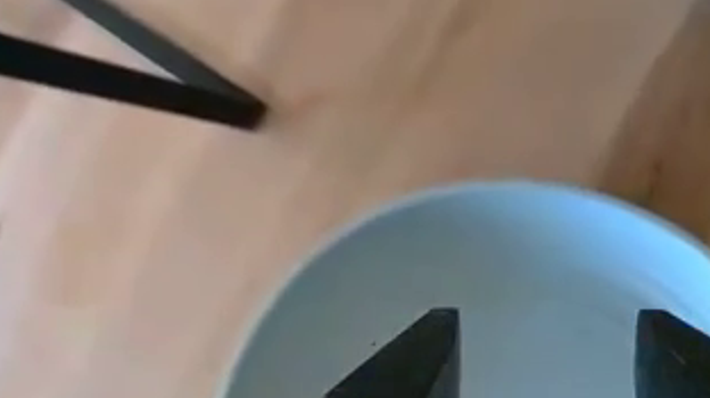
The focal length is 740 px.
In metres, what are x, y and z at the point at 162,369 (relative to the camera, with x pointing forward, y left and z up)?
(0.296, 0.071, -0.065)

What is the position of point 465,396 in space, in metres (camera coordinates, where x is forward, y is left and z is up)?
(0.238, -0.037, -0.065)

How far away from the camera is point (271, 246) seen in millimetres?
281

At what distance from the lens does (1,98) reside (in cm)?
35.2

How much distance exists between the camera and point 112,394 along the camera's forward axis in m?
0.305

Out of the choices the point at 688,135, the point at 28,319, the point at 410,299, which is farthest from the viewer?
the point at 28,319

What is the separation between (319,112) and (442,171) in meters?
0.054

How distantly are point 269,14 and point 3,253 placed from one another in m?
0.155

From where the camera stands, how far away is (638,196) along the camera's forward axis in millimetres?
221

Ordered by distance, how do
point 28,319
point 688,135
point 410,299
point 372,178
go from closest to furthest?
point 688,135 < point 410,299 < point 372,178 < point 28,319

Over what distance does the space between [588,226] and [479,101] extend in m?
0.064

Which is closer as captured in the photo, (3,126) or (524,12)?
(524,12)

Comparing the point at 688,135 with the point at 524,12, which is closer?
the point at 688,135

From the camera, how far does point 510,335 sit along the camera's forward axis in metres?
0.233

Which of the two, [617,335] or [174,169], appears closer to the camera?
[617,335]

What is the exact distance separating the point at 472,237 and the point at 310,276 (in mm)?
53

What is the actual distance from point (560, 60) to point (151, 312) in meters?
0.182

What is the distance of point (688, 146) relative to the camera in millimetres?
216

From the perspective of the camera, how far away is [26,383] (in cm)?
32.6

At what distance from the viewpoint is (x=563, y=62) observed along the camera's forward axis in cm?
23.8

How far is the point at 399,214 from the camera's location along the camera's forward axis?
0.230 m

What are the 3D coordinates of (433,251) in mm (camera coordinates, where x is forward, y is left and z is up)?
(235, -26, -17)

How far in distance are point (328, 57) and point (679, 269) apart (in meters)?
0.149
